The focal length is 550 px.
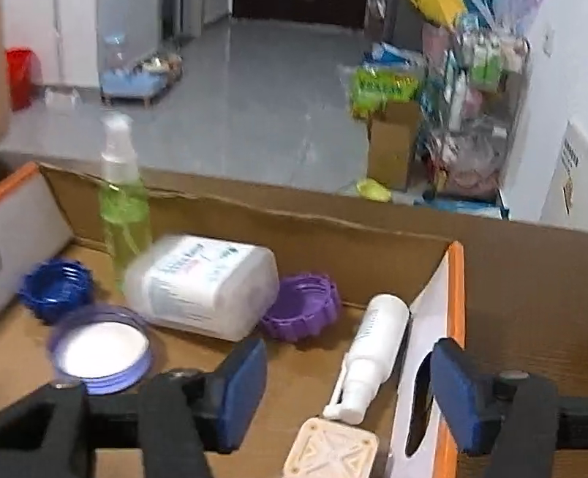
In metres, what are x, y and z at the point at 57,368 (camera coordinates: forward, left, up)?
(0.314, 0.150, -0.082)

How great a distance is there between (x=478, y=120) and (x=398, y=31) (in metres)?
1.144

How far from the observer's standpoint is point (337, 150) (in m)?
2.427

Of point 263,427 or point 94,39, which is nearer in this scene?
point 263,427

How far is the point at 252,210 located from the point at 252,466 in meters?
0.169

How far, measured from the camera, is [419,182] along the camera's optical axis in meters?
2.163

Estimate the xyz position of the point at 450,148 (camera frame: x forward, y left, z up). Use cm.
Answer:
(197.2, -58.4, 34.0)

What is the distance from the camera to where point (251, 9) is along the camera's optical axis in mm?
4507

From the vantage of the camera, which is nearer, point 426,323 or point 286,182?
point 426,323

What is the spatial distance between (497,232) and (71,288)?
1.224 ft

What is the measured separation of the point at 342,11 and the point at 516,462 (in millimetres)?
4765

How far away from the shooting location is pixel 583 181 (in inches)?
43.54

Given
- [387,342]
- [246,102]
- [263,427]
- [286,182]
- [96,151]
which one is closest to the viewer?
[263,427]

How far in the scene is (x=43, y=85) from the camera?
276.6cm

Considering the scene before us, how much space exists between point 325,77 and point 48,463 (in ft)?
11.189

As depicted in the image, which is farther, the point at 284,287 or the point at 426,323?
the point at 284,287

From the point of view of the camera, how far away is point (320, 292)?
0.354 meters

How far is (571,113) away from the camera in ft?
4.177

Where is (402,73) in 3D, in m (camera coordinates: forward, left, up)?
(2.566, -0.528, 0.816)

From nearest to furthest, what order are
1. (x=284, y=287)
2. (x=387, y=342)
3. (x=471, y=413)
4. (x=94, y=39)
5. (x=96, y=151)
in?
(x=471, y=413) < (x=387, y=342) < (x=284, y=287) < (x=96, y=151) < (x=94, y=39)

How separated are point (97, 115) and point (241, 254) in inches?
102.36

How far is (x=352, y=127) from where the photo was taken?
8.697ft

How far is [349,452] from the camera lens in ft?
0.816
